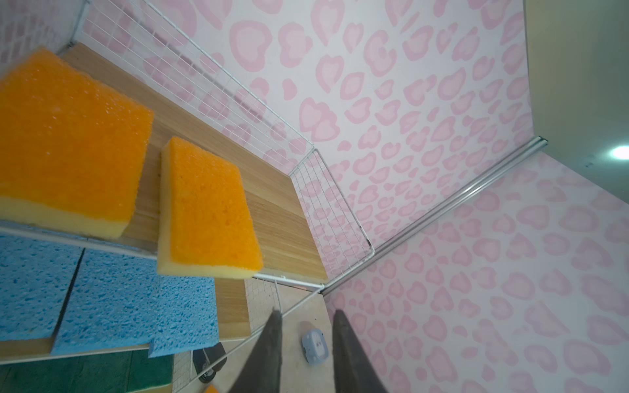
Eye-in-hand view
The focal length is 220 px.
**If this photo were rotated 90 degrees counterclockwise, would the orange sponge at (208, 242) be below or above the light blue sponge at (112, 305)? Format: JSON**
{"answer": "above"}

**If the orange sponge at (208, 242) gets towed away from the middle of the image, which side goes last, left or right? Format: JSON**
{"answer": "right"}

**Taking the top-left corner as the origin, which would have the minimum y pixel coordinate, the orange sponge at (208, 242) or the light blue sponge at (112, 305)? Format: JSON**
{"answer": "the orange sponge"}

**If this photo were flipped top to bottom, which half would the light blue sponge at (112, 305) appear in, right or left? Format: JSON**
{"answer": "left"}

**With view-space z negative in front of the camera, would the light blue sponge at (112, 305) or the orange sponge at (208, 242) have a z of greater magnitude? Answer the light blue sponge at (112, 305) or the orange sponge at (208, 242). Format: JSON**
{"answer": "the light blue sponge"}

